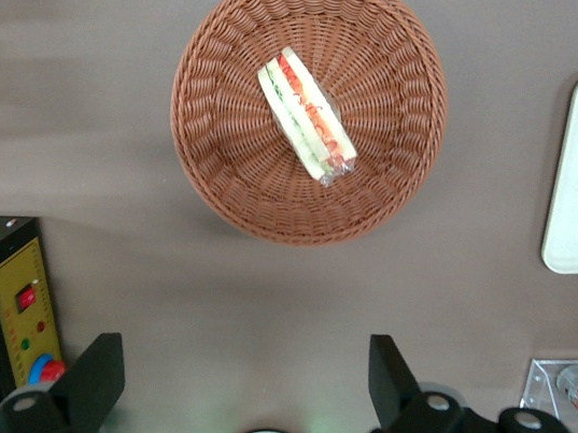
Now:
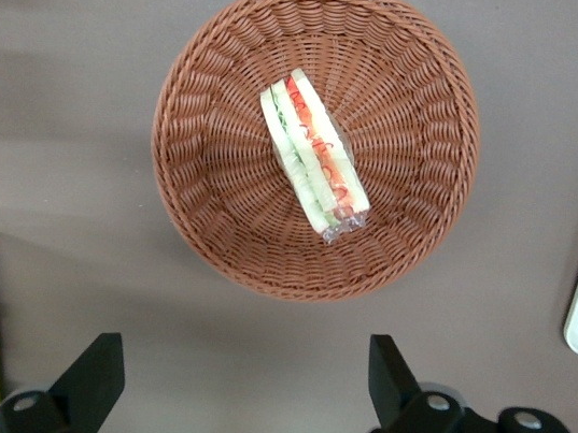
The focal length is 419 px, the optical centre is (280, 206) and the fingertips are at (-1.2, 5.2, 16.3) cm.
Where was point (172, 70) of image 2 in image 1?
[182, 59]
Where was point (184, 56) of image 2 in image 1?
[191, 46]
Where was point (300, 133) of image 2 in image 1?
[294, 101]
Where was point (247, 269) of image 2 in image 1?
[261, 223]
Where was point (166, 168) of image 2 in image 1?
[185, 143]
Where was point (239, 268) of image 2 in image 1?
[254, 223]
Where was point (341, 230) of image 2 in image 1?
[335, 175]
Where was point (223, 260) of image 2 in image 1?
[240, 217]
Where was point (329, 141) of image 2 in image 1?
[319, 104]
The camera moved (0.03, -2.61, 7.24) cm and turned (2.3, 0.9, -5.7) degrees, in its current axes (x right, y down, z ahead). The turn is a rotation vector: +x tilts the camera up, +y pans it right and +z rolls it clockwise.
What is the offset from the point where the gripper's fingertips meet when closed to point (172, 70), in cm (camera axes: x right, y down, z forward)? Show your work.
Match in image 1: (182, 59)
Lens distortion: small
Corrected for the turn = (182, 59) rotated by (-2.3, -0.9, 5.7) degrees = (191, 68)
Disparity in x = 191 - 172 = 19 px
Pixels from centre = 191 - 280 = -89 px
Depth = (focal length × move right - pixels from centre × move ahead) / disparity = (419 × 0.03 - (-89) × 7.24) / 19 = (12.57 - (-644.36)) / 19 = 656.93 / 19 = 34.6 cm
Right of the camera = (x - centre x) × depth / focal length = (172 - 280) × 34.6 / 419 = -8.9 cm
Down from the camera = (y - centre y) × depth / focal length = (70 - 206) × 34.6 / 419 = -11.2 cm
From the fingertips = (right, down, depth) - fingertips = (-8.9, -11.2, 34.6) - (-1.2, 5.2, 16.3) = (-7.7, -16.4, 18.3) cm
If I closed now, would that point be between the fingertips? no
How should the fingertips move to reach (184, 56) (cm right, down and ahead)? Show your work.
Match in image 1: (191, 46)
Lens distortion: small
Corrected for the turn = (191, 46) rotated by (-2.3, -0.9, 5.7) degrees = (201, 56)
Disparity in x = 201 - 184 = 17 px
Pixels from centre = 201 - 280 = -79 px
Depth = (focal length × move right - pixels from centre × move ahead) / disparity = (419 × 0.03 - (-79) × 7.24) / 17 = (12.57 - (-571.96)) / 17 = 584.53 / 17 = 34.4 cm
Right of the camera = (x - centre x) × depth / focal length = (184 - 280) × 34.4 / 419 = -7.9 cm
Down from the camera = (y - centre y) × depth / focal length = (56 - 206) × 34.4 / 419 = -12.3 cm
From the fingertips = (right, down, depth) - fingertips = (-7.9, -12.3, 34.4) - (-1.2, 5.2, 16.3) = (-6.7, -17.5, 18.1) cm
If I closed now, would that point be between the fingertips? no
